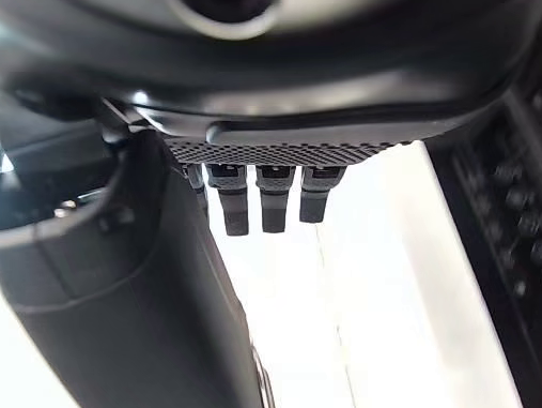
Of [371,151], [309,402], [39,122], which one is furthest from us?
[309,402]

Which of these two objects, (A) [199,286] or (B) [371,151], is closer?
(A) [199,286]

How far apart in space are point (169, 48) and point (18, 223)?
37mm

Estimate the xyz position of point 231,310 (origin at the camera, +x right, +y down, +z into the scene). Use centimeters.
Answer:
(-0.9, 2.4, 7.2)

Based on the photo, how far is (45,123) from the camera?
1.88 inches

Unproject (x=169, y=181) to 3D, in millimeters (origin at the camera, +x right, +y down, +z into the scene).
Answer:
(-19, -4, 60)

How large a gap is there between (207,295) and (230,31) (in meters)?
0.047

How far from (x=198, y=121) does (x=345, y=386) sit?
1.887ft

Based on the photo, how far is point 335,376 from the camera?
531mm

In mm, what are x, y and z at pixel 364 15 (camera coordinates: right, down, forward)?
(13, -27, 46)

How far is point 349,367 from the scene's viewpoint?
528 millimetres

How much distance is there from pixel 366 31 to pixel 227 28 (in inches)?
0.80

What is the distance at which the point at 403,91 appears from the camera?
0.181 feet

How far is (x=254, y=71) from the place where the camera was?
49 mm

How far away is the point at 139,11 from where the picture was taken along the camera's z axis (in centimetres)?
4.2

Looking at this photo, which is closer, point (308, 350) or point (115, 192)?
point (115, 192)

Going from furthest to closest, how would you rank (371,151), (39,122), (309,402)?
(309,402) → (371,151) → (39,122)

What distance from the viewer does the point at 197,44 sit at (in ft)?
0.150

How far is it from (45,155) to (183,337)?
1.54 inches

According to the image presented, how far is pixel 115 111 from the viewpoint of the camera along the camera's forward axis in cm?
5.2

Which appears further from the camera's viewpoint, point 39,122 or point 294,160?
point 294,160

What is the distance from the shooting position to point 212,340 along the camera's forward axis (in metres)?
0.065
